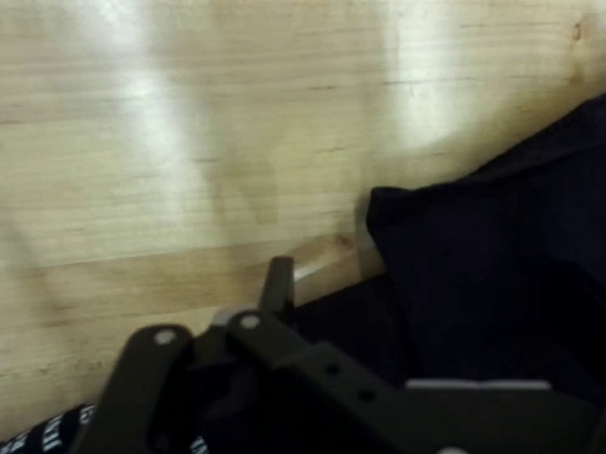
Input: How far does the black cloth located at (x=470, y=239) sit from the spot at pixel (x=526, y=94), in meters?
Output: about 0.064 meters
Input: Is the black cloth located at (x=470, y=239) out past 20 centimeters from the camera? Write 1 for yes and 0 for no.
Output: 0
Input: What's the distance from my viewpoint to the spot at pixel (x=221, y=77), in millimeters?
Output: about 163 millimeters
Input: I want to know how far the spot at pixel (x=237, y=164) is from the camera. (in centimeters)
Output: about 17.3 centimeters
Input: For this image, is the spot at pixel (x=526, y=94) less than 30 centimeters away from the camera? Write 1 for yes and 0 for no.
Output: 1
